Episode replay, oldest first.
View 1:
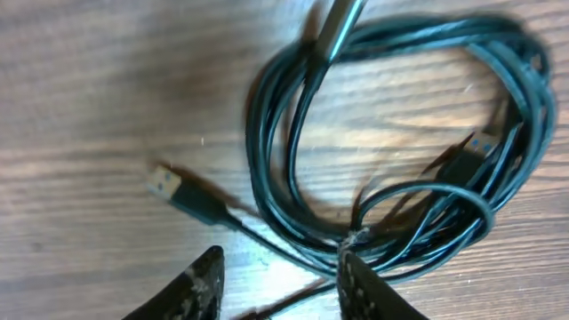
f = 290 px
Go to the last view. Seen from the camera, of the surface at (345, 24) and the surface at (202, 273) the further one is the surface at (345, 24).
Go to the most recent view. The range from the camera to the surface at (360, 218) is 6.4in.
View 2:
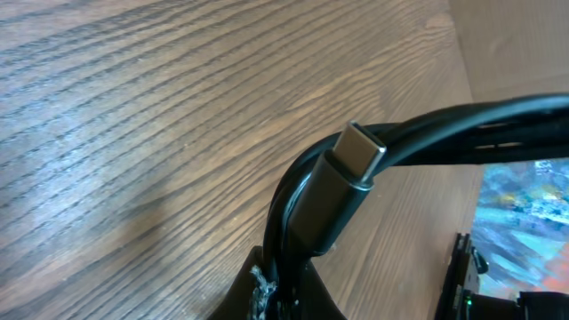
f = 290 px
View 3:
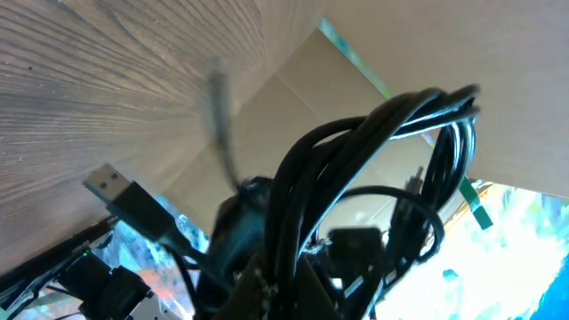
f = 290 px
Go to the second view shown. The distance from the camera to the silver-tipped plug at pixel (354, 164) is 2.8in.
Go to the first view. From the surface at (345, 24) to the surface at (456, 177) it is 3.6in.
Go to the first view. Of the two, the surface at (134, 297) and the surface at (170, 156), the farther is the surface at (134, 297).
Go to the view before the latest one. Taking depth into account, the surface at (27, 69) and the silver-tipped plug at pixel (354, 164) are 5.6in apart.
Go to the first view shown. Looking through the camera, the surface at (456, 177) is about 5.7in away.
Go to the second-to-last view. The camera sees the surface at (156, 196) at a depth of 6.1in.
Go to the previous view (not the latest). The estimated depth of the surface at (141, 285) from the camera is 5.6in.
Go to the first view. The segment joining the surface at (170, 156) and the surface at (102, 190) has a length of 1.5in.
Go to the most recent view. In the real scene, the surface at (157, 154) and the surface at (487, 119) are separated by 31.4in, point to point.
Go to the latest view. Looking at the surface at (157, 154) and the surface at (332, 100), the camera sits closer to the surface at (157, 154).
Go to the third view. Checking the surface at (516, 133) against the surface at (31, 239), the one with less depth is the surface at (31, 239).
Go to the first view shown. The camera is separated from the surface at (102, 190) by 5.6in.
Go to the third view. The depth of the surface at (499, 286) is 49.6in.
